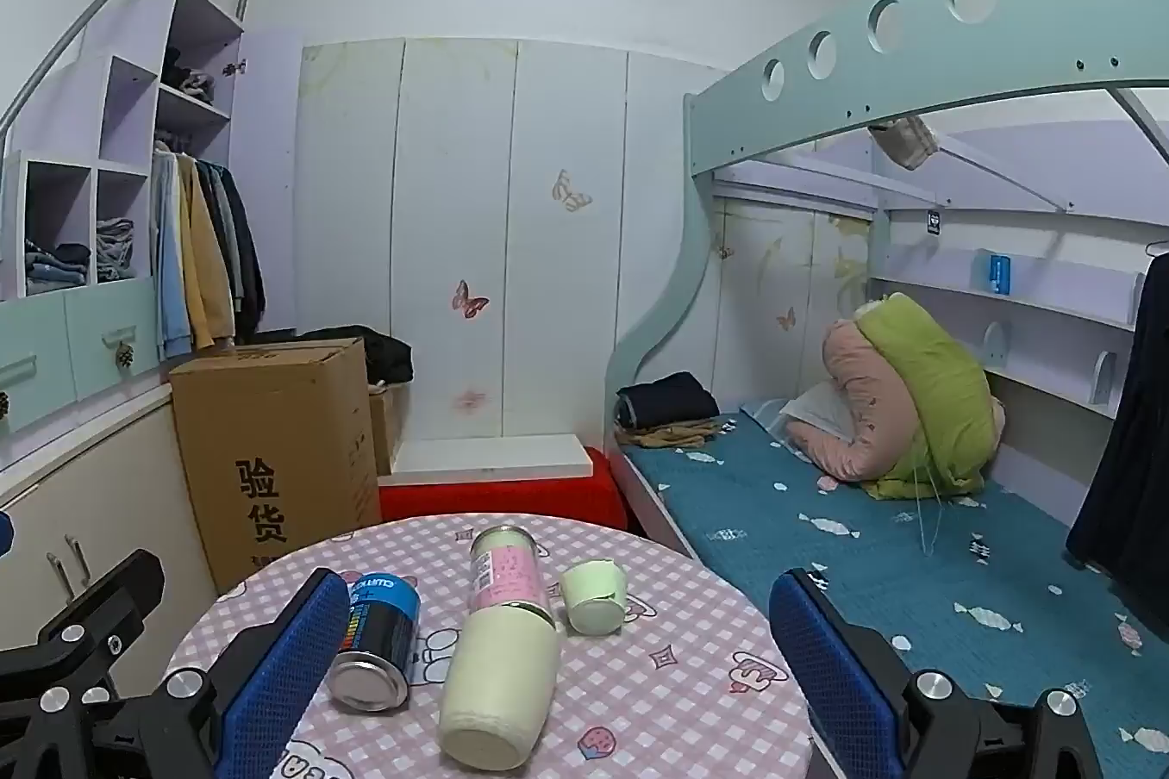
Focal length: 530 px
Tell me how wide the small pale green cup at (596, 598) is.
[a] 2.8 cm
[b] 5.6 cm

b

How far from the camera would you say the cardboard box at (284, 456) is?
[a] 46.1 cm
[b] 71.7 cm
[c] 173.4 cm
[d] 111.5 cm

d

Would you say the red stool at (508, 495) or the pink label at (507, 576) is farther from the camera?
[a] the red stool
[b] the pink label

a

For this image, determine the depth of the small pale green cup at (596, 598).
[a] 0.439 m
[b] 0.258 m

a

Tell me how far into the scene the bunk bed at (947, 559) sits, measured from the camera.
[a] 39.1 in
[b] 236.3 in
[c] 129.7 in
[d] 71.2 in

a

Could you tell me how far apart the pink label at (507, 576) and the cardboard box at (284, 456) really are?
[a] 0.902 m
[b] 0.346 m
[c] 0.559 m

a

